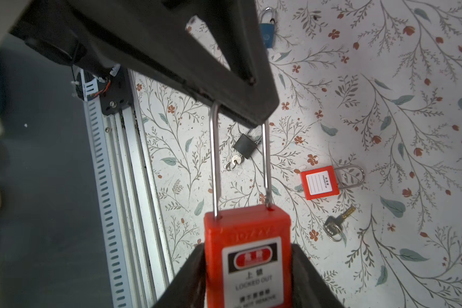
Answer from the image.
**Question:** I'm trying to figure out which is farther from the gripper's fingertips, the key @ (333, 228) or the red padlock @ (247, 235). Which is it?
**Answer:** key

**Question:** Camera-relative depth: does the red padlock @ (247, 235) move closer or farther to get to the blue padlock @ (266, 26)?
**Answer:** farther

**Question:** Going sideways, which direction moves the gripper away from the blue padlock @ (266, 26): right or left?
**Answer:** left

